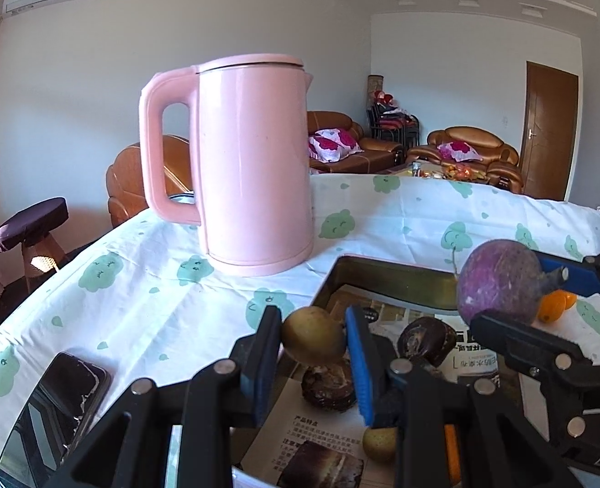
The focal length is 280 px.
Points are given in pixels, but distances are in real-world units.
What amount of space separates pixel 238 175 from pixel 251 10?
120.80 inches

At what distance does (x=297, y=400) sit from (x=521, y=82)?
182.48 inches

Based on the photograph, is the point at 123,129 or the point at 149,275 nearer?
the point at 149,275

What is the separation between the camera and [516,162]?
2771mm

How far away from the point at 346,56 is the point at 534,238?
13.687 ft

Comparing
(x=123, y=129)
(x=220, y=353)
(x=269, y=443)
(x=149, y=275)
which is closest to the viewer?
(x=269, y=443)

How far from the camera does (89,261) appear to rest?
0.877 ft

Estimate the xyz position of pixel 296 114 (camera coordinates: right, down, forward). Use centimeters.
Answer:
(-0.5, -13.2, 26.5)

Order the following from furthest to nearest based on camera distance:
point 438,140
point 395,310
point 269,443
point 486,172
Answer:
point 438,140, point 486,172, point 395,310, point 269,443

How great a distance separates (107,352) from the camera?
7.49 inches

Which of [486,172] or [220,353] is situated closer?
[220,353]

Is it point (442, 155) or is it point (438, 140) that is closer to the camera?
point (442, 155)

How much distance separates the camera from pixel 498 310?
0.318 feet

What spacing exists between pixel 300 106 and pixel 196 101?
0.108 meters

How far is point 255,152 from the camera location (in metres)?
0.258

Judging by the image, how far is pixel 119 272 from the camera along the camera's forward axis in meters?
0.275

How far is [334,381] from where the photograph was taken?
155mm

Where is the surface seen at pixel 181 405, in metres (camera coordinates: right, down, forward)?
(-0.035, 0.046, 0.065)

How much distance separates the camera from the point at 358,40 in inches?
138.50

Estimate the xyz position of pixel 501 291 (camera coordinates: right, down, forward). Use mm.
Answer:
(87, 21, 97)

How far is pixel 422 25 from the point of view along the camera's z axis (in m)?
3.088

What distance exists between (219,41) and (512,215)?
2788 millimetres

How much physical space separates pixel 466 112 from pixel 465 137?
582 mm
